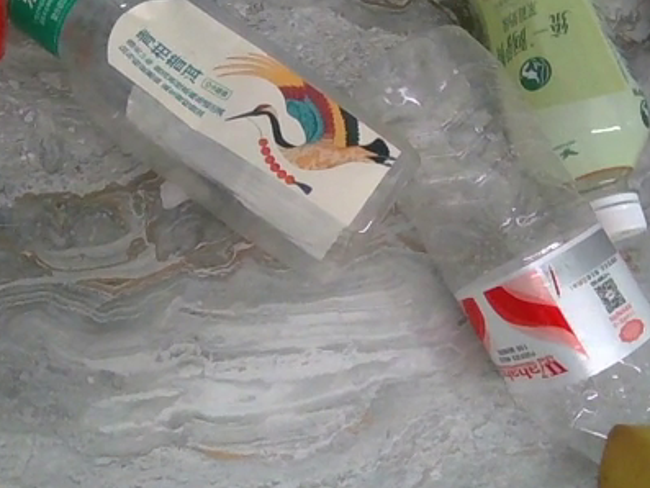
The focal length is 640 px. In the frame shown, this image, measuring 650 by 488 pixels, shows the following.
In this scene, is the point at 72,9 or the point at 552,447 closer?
the point at 72,9

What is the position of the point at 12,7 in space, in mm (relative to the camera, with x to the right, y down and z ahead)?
(-126, -96, 245)

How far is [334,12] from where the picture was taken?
1.116 feet

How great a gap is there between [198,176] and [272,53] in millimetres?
57

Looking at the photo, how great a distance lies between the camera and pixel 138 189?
10.72 inches

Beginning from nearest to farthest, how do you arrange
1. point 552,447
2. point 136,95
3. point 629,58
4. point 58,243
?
point 136,95
point 58,243
point 552,447
point 629,58

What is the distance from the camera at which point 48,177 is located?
0.26m

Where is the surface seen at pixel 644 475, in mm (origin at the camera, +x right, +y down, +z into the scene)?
(41, 30, 88)

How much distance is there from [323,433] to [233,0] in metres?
0.21

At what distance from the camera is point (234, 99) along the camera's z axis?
0.776ft

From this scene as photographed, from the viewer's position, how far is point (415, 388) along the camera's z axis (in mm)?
290

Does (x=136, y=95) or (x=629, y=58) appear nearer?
(x=136, y=95)

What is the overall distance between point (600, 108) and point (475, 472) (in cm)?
17.2

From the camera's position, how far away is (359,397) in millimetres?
280

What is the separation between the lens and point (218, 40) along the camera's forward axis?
24.3cm

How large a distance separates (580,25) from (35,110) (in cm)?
25.6

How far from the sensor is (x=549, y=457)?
0.997ft

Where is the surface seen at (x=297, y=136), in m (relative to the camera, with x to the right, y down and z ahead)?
(-0.011, -0.039, 0.233)

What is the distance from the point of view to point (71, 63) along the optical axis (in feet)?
0.81

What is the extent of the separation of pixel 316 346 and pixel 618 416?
122 millimetres

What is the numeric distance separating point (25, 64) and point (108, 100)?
0.06 meters

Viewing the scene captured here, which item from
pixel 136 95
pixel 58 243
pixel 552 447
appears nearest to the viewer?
pixel 136 95

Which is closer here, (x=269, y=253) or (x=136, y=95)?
(x=136, y=95)
